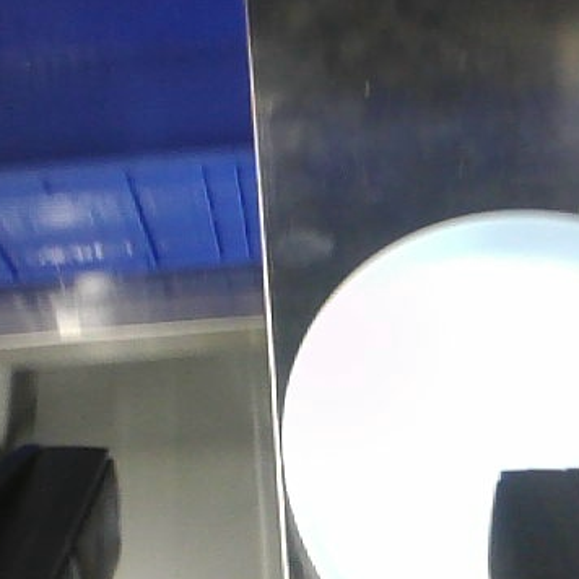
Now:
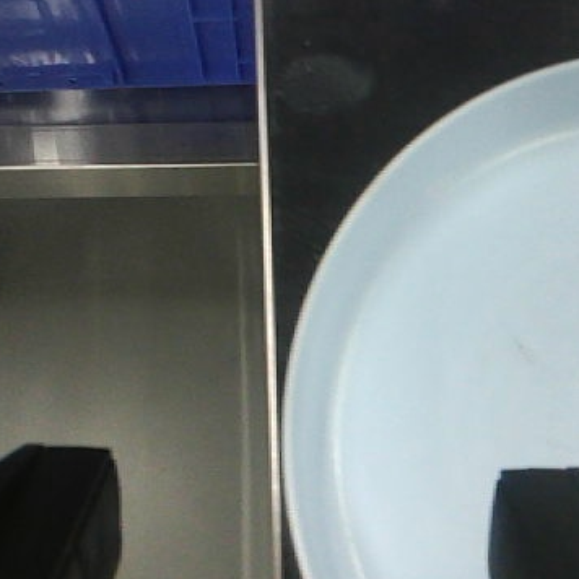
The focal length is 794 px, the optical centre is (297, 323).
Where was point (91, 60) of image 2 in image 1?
[130, 252]
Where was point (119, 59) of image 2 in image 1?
[153, 249]
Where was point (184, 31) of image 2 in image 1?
[203, 221]
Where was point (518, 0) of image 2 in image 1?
[421, 190]
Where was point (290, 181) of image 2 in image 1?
[285, 307]
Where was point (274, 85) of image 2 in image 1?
[271, 250]
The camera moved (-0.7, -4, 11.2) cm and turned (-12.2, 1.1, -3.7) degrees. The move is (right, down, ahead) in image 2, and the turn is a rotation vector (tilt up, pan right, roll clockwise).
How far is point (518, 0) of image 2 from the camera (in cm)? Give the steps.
Match in image 1: (421, 190)
Lens distortion: small
With the camera's turn undone = (421, 190) rotated by (12.2, -1.1, 3.7) degrees = (427, 16)
Parallax in x = 427 - 518 = -91 px
Pixels from centre = 427 - 297 = 130 px
Depth = (focal length * move right - pixels from centre * move ahead) / parallax = (794 * (-0.7) - 130 * 11.2) / (-91) = (-555.8 - 1456) / (-91) = -2011.8 / (-91) = 22.1 cm
